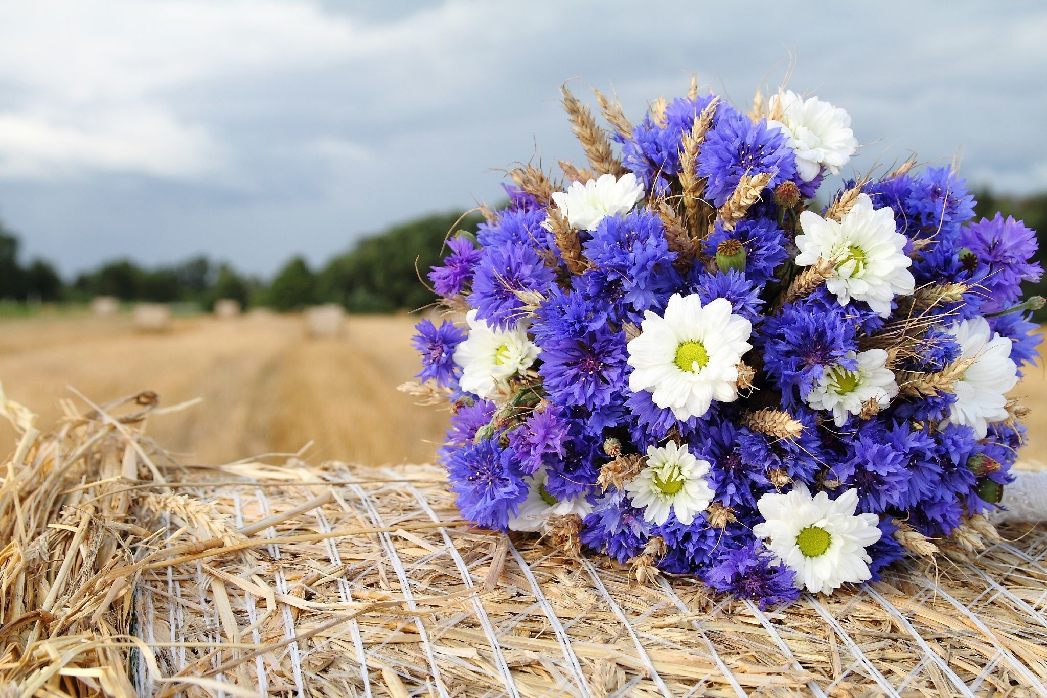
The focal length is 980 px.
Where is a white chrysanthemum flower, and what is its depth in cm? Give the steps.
Pixel: (818, 536)
Edges: (756, 502), (868, 563)
Apparent size = sqrt((868 - 756)**2 + (563 - 502)**2) = 128 px
Actual size ~ 6.1 cm
Distance from the camera = focal length * actual size / apparent size = 980 * 6.1 / 128 = 46.7 cm
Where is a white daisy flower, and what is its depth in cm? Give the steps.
Pixel: (689, 355)
Edges: (651, 399), (731, 309)
Apparent size = sqrt((731 - 651)**2 + (399 - 309)**2) = 120 px
Actual size ~ 5.4 cm
Distance from the camera = focal length * actual size / apparent size = 980 * 5.4 / 120 = 44.1 cm
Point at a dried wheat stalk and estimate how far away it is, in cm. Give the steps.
Pixel: (691, 167)
Edges: (691, 234), (710, 102)
Apparent size = sqrt((710 - 691)**2 + (234 - 102)**2) = 133 px
Actual size ~ 6.6 cm
Distance from the camera = focal length * actual size / apparent size = 980 * 6.6 / 133 = 48.6 cm
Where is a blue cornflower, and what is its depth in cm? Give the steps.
Pixel: (630, 262)
Edges: (627, 214), (636, 311)
Apparent size = sqrt((636 - 627)**2 + (311 - 214)**2) = 97 px
Actual size ~ 4.5 cm
Distance from the camera = focal length * actual size / apparent size = 980 * 4.5 / 97 = 45.5 cm
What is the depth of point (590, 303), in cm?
46.2
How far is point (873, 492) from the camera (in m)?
0.48
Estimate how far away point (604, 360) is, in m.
0.46
